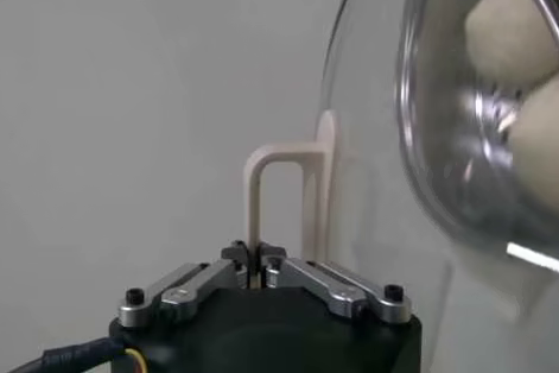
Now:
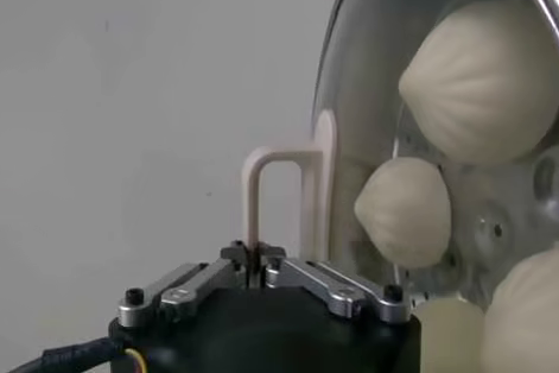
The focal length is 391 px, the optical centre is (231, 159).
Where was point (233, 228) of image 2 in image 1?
[289, 116]
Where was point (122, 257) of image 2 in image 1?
[175, 134]
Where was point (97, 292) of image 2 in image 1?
[145, 169]
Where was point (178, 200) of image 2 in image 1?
[239, 80]
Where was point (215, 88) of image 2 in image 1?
out of view
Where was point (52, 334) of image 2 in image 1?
[94, 208]
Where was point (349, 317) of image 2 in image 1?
on the gripper
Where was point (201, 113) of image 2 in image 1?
out of view
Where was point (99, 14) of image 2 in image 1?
out of view
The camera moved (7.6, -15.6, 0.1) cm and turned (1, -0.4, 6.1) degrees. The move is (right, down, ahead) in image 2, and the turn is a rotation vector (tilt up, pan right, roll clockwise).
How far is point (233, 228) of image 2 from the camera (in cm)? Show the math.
Match in image 1: (289, 116)
Lens distortion: small
With the camera's turn undone = (289, 116) rotated by (-1, 0.4, -6.1) degrees = (287, 117)
Shift in y = 117 - 228 = -111 px
Pixels from centre = 117 - 159 = -42 px
Depth = (focal length * move down - pixels from centre * move ahead) / shift = (391 * (-15.6) - (-42) * 0.1) / (-111) = (-6099.6 - (-4.2)) / (-111) = -6095.4 / (-111) = 54.9 cm
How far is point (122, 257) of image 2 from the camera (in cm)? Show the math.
Match in image 1: (175, 134)
Lens distortion: small
With the camera's turn undone = (175, 134) rotated by (-1, 0.4, -6.1) degrees = (176, 147)
Shift in y = 147 - 257 = -110 px
Pixels from centre = 147 - 159 = -12 px
Depth = (focal length * move down - pixels from centre * move ahead) / shift = (391 * (-15.6) - (-12) * 0.1) / (-110) = (-6099.6 - (-1.2)) / (-110) = -6098.4 / (-110) = 55.4 cm
